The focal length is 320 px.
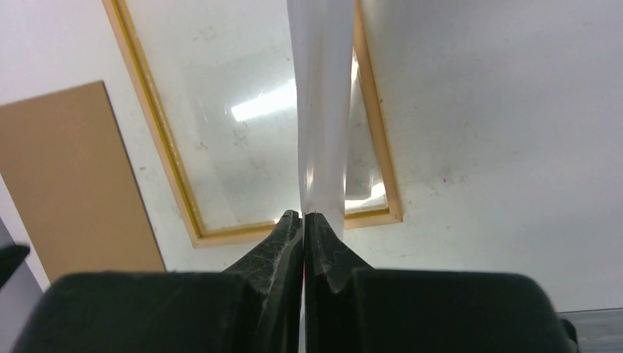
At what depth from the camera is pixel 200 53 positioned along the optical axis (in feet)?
1.455

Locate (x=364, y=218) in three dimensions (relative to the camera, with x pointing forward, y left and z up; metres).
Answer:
(0.453, -0.079, -0.059)

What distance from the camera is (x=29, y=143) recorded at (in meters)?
0.564

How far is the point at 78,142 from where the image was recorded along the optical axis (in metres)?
0.536

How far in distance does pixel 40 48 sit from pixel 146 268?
0.403m

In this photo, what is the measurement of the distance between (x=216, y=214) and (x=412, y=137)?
0.323 m

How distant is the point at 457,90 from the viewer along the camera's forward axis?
0.379m

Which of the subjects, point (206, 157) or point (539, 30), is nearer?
point (539, 30)

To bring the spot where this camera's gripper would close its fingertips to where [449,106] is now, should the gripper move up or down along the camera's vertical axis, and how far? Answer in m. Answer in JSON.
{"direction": "up", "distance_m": 0.103}

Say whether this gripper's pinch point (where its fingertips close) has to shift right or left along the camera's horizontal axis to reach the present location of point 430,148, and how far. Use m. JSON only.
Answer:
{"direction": "right", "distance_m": 0.158}

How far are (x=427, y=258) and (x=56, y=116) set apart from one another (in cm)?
63.9

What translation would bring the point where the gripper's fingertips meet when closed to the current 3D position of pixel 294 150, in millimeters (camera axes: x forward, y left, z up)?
(302, 18, 54)

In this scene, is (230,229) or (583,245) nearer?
(583,245)

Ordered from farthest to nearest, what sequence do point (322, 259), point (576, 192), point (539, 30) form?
point (576, 192) → point (539, 30) → point (322, 259)

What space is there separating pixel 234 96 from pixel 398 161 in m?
0.243

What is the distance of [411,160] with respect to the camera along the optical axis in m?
0.417

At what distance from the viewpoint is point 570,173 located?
14.75 inches

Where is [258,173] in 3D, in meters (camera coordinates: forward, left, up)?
(0.477, 0.076, 0.004)

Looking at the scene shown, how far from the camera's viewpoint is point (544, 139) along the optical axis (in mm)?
371

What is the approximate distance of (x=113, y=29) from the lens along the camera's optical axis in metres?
0.463

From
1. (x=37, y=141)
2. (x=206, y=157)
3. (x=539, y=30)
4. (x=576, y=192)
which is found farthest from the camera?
(x=37, y=141)

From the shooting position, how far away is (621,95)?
341 millimetres

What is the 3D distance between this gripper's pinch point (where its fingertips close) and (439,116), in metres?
0.308

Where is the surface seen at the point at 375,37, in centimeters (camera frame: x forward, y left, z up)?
(38.5, -8.0, 16.7)

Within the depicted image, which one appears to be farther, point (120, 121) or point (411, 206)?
point (120, 121)

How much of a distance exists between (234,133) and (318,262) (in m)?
0.408

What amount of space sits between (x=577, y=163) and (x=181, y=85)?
0.523m
